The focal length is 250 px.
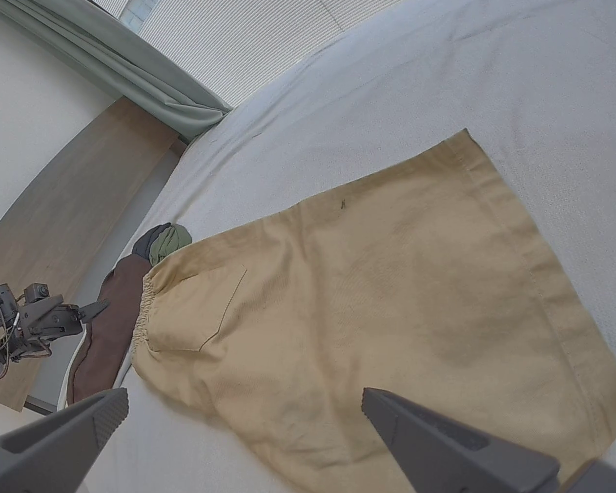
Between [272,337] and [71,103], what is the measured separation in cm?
144.6

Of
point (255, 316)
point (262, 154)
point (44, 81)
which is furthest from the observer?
point (44, 81)

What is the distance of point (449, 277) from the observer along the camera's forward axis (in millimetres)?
169

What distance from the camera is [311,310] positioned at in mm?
219

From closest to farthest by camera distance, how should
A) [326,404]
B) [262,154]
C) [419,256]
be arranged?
1. [326,404]
2. [419,256]
3. [262,154]

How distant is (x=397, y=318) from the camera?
0.175m

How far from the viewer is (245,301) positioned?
238mm

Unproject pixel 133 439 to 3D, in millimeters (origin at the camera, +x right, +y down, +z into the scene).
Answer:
(-221, 263, 228)

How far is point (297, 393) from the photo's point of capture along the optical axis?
0.172 meters

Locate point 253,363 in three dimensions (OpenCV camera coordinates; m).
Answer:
(-0.041, 0.094, 0.188)

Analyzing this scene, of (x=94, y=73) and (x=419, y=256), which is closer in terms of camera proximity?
(x=419, y=256)

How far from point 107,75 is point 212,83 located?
1.725ft

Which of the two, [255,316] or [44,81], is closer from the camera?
[255,316]

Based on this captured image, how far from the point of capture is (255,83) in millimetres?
1112

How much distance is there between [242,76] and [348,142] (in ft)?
3.482

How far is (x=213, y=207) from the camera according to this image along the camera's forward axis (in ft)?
1.618

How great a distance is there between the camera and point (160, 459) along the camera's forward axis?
192 millimetres

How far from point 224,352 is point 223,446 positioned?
0.089m

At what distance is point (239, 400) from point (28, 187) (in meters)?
1.124

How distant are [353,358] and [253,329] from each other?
0.095 m

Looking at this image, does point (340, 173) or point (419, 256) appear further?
point (340, 173)

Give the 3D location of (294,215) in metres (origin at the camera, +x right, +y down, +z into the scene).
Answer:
(-0.015, -0.035, 0.288)

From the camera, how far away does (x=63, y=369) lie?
54.1cm
